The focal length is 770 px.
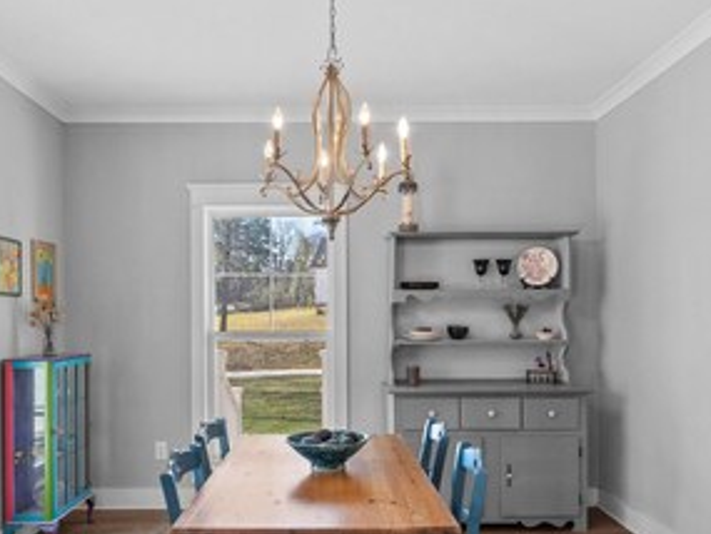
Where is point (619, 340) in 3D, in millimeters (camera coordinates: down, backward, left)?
(473, -4865, -1660)

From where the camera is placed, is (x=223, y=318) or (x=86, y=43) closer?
(x=86, y=43)

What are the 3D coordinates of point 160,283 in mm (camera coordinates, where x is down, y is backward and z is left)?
(117, -5130, 1318)

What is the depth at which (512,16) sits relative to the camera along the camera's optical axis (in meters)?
3.70

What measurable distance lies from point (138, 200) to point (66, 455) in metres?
1.74

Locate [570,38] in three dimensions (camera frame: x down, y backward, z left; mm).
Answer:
(-1153, -4016, -1087)

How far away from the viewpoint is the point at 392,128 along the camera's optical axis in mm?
5341

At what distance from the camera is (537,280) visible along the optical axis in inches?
199

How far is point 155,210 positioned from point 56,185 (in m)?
0.65

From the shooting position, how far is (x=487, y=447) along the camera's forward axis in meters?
4.64

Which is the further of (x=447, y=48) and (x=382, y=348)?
(x=382, y=348)

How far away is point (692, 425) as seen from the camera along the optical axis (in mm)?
3908

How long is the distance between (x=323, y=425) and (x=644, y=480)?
205cm

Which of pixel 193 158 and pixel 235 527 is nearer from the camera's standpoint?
pixel 235 527

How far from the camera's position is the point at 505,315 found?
519cm

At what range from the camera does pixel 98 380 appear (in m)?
5.07

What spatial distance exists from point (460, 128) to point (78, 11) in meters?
2.62

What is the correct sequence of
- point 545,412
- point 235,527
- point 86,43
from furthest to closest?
1. point 545,412
2. point 86,43
3. point 235,527

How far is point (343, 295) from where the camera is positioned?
5.14 m

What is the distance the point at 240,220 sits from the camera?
17.2 feet

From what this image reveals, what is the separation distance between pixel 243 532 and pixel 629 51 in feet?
11.1

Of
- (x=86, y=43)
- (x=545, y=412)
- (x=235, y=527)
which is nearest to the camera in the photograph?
(x=235, y=527)

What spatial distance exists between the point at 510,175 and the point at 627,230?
34.5 inches
